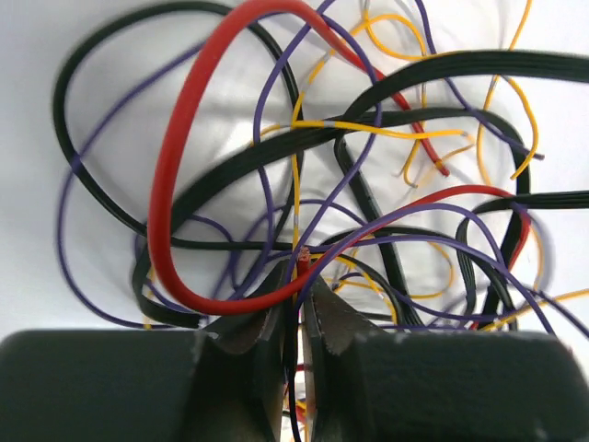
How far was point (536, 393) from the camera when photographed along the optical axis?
2.9 centimetres

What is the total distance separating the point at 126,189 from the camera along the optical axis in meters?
0.135

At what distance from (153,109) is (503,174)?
0.174m

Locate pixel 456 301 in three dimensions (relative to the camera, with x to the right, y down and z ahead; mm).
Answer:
(107, 42, 216)

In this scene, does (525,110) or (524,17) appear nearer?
(524,17)

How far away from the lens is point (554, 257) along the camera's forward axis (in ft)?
0.756

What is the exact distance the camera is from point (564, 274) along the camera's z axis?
24.3 cm

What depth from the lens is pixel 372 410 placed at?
31 mm

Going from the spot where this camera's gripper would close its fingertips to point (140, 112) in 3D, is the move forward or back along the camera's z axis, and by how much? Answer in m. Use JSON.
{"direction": "back", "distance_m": 0.022}

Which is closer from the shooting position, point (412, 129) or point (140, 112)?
point (140, 112)

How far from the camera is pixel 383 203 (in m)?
0.171

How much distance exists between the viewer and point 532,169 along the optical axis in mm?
188

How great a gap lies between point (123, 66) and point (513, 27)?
15.9cm

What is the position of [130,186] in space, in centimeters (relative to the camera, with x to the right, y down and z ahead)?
(-5.8, -1.7, 13.5)

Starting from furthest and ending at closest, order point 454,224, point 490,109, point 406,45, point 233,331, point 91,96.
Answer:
point 454,224 → point 490,109 → point 406,45 → point 91,96 → point 233,331

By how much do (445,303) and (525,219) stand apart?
2.57 inches

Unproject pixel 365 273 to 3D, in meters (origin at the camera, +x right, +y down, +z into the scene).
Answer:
(0.042, 0.021, 0.183)

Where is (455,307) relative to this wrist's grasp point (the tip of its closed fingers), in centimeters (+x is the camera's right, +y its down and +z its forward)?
(10.8, 2.9, 6.8)

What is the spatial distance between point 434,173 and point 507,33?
0.217 ft

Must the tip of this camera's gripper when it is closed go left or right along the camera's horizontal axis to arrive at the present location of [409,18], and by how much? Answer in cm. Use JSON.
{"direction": "right", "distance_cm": 5.3}

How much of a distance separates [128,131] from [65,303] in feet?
0.260

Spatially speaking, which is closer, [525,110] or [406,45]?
[406,45]

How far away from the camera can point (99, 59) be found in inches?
4.66

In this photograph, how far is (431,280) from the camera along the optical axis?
20.3 centimetres

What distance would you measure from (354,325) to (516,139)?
0.507 feet

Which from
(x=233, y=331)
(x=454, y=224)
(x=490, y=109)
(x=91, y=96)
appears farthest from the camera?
(x=454, y=224)

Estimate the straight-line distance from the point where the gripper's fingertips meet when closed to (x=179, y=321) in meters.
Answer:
0.052
